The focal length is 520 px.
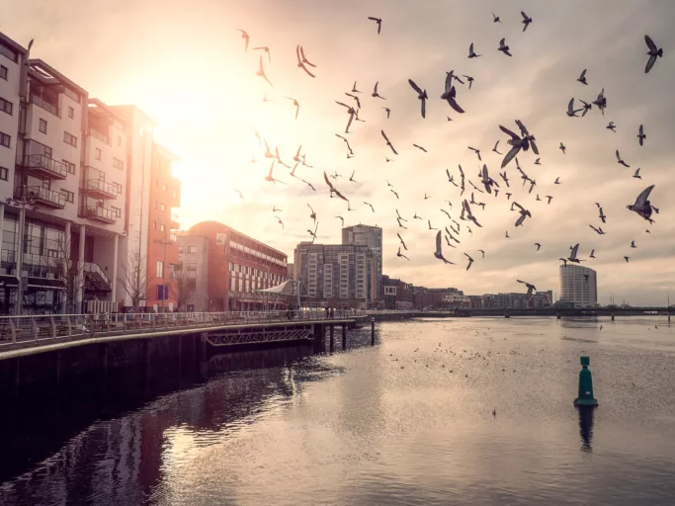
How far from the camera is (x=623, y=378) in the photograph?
4682cm

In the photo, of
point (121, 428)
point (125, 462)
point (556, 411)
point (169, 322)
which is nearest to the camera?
point (125, 462)

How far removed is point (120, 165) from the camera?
224 feet

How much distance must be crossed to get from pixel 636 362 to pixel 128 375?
5459 cm

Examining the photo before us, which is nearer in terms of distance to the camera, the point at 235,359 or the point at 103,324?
the point at 103,324

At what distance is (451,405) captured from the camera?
33.4 m

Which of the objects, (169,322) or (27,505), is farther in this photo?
(169,322)

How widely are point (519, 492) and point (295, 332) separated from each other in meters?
62.1

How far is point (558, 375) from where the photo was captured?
4878 cm

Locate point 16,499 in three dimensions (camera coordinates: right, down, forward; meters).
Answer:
(-9.95, 7.64, 16.06)

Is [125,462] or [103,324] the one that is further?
[103,324]

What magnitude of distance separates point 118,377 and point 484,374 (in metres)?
32.3

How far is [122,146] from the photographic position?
226 feet

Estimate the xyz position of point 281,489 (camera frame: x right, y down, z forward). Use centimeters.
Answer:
(-191, 802, 1770)

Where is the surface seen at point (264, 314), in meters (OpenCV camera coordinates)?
(-10.39, 8.77, 74.09)

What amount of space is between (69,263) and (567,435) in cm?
5145

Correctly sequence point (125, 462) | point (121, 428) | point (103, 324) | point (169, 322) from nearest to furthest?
point (125, 462) → point (121, 428) → point (103, 324) → point (169, 322)

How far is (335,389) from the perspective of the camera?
39.5 m

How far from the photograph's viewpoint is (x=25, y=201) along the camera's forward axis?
3692 centimetres

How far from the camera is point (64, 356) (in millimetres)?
32847

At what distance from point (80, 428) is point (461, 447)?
59.2ft

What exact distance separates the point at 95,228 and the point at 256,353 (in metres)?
25.0

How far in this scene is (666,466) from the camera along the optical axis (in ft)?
67.8
